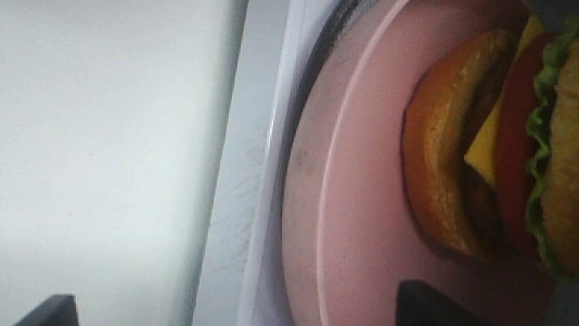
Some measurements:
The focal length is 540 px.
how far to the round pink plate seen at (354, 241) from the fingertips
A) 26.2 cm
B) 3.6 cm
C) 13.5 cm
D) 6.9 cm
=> C
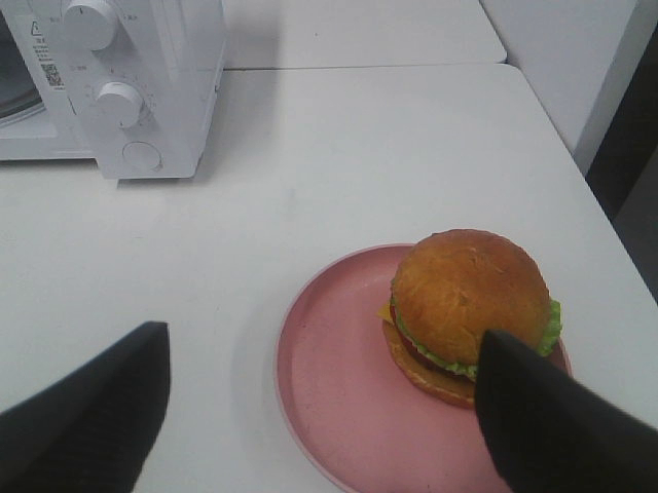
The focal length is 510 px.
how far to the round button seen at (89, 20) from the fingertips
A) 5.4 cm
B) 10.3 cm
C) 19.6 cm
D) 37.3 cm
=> D
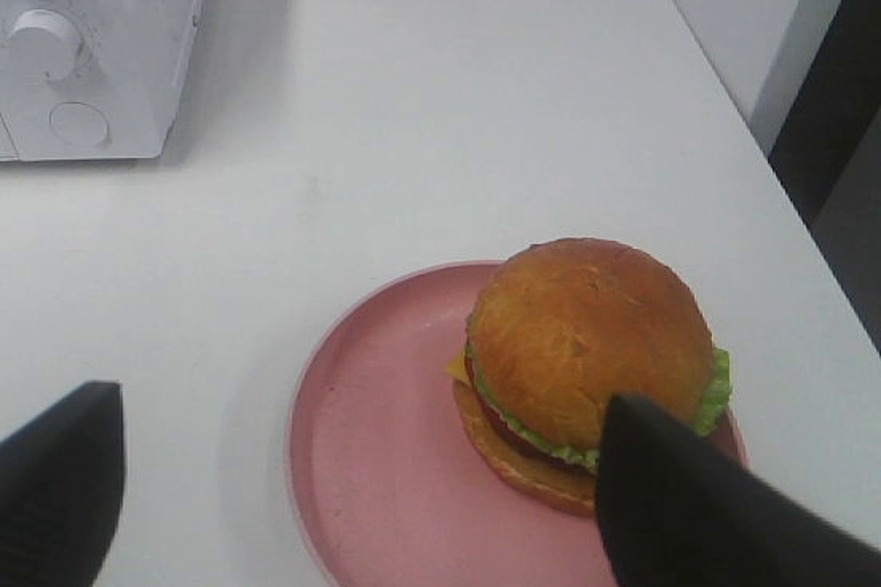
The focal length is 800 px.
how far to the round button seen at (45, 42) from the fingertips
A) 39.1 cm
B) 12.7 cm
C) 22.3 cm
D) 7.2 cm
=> A
